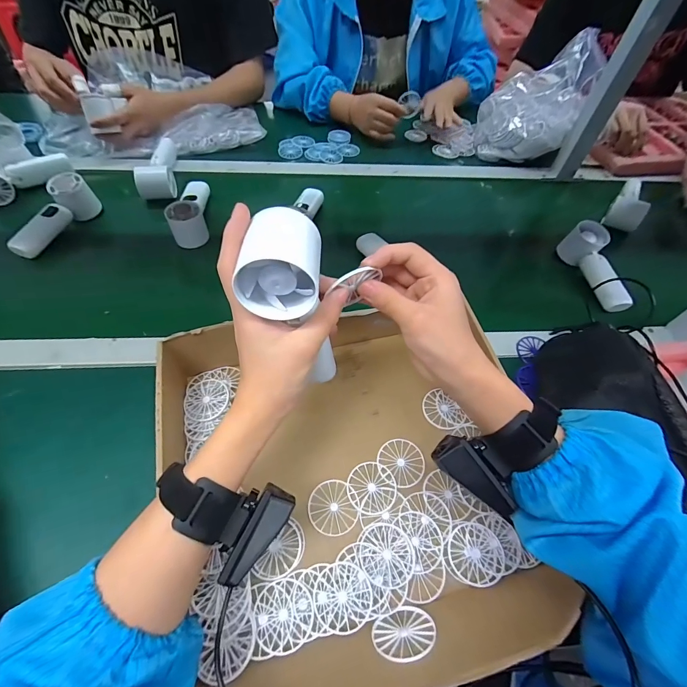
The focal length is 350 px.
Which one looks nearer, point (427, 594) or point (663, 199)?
point (427, 594)

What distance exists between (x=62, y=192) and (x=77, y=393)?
0.34 meters

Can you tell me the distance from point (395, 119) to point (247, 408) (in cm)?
73.8

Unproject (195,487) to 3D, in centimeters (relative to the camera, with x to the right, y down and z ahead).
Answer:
(-9.9, 9.7, 23.3)

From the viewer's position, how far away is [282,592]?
30.7 cm

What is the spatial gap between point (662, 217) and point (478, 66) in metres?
0.55

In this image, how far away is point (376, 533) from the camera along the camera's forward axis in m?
0.33

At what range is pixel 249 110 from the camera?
2.726 feet

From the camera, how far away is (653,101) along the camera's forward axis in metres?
0.95

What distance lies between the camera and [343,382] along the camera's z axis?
0.43 metres

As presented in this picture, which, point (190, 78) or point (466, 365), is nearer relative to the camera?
point (466, 365)

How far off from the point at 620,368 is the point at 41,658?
0.52 meters

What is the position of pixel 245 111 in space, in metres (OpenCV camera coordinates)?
(-0.233, -0.552, 0.828)

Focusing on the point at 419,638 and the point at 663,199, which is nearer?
the point at 419,638

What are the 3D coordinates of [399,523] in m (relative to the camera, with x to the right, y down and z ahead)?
(0.055, 0.176, 0.340)

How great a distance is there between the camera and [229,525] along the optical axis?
0.25 meters

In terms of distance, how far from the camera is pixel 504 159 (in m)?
0.77

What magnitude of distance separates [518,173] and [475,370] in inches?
27.29

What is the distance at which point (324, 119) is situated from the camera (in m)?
0.83

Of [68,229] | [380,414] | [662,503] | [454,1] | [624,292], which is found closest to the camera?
[662,503]

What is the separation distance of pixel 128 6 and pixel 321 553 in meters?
1.10

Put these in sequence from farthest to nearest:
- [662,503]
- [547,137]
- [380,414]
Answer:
[547,137]
[380,414]
[662,503]

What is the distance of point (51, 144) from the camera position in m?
0.68
